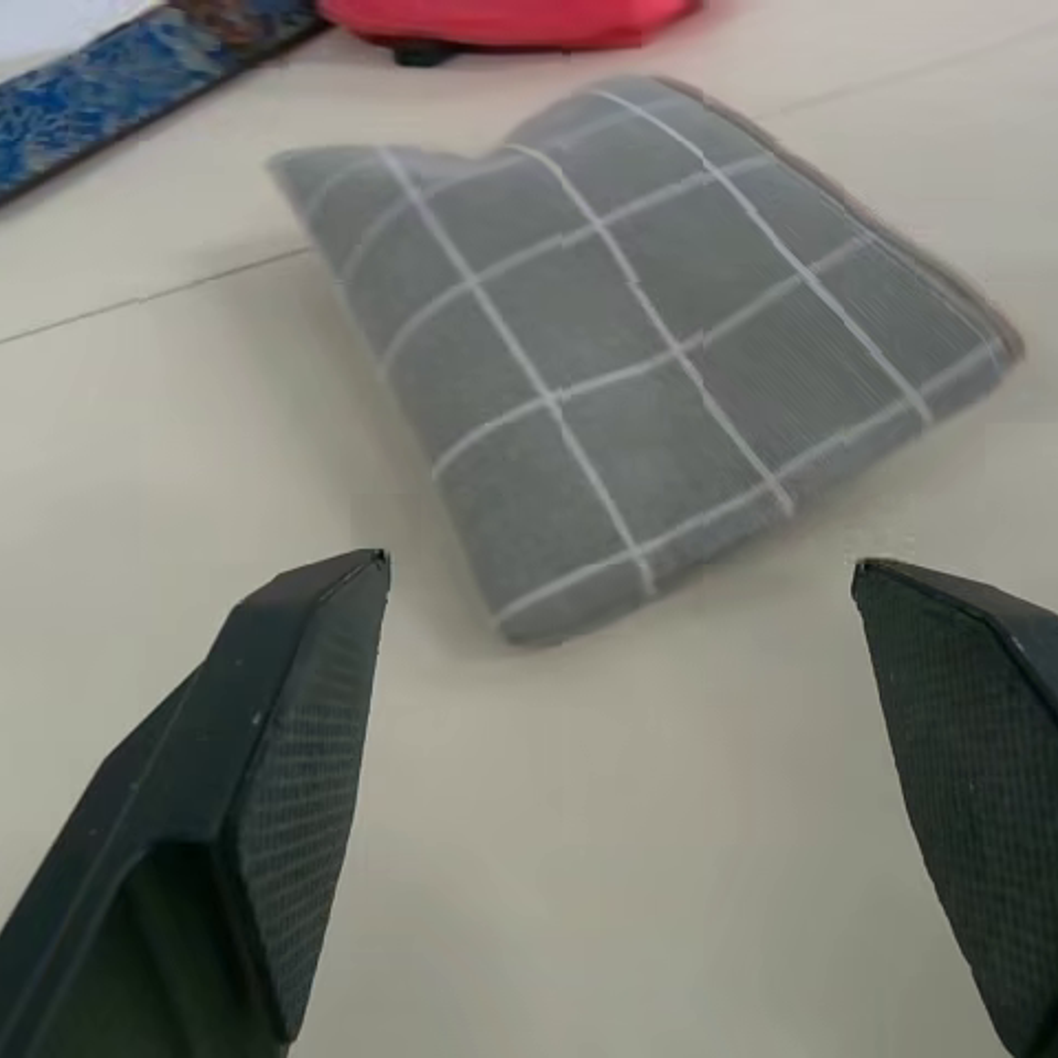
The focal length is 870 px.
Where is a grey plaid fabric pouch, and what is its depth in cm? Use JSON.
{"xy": [642, 336], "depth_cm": 20.4}
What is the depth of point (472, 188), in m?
0.230
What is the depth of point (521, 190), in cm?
22.9
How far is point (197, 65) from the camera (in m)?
0.457
